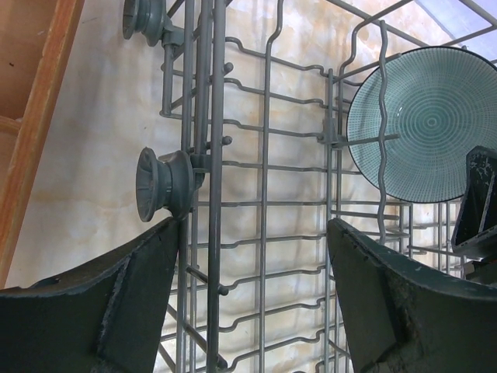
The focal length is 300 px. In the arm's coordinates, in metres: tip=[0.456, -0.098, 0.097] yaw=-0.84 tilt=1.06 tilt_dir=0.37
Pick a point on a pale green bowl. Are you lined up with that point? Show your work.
Pale green bowl: at (440, 97)
Going straight down, the gripper lands at: (200, 221)
Gap right in the image ≈ 0.165 m
Gap up in the image ≈ 0.095 m
Image right, in the arm's axes = (cos(yaw), sin(yaw)) = (cos(-0.84), sin(-0.84)) = (0.667, -0.745)
Image up, in the arm's axes = (-sin(yaw), cos(yaw)) = (0.745, 0.667)
Move = gap right · image right + gap up · image up = 0.165 · (0.667, -0.745) + 0.095 · (0.745, 0.667) = (0.181, -0.060) m
Target = tip + move = (0.456, -0.098) + (0.181, -0.060) = (0.637, -0.158) m
Distance to move = √(0.181² + (-0.060)²) = 0.191 m
Lined up (within 0.02 m)? 0.191 ≥ 0.02, so no
